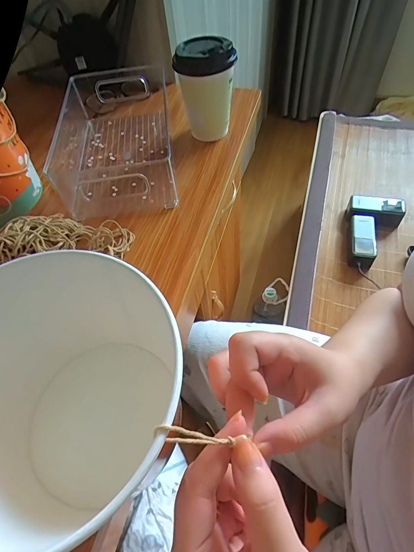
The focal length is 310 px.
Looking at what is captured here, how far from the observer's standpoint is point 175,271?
368 mm

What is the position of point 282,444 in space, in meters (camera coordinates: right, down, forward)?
(0.047, 0.105, 0.194)

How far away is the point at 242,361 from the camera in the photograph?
200 millimetres

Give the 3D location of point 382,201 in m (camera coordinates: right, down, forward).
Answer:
(0.446, -0.190, 0.794)

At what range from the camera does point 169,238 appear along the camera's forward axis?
1.302 ft

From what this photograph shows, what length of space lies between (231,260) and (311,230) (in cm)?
22.8

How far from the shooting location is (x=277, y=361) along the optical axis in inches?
8.37

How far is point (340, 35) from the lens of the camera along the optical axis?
156.9 centimetres

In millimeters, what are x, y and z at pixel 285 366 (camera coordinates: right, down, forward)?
(54, 62, 215)

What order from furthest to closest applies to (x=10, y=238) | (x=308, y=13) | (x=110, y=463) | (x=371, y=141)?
(x=308, y=13)
(x=371, y=141)
(x=10, y=238)
(x=110, y=463)

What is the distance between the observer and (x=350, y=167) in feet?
3.111

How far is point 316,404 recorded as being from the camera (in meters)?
0.208

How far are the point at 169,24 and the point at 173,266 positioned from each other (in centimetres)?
48.6

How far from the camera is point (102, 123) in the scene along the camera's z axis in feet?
1.810

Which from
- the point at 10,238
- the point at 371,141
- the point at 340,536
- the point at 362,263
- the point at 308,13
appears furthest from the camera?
the point at 308,13

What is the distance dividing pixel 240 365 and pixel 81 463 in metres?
0.182

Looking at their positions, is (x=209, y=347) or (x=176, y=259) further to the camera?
(x=209, y=347)

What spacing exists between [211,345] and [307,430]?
0.346m

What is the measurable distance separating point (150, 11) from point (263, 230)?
3.057 feet

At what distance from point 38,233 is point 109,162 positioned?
0.193 metres

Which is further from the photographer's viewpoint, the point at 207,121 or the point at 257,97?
the point at 257,97

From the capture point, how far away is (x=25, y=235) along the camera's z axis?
0.339 metres

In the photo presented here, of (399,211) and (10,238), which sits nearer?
(10,238)
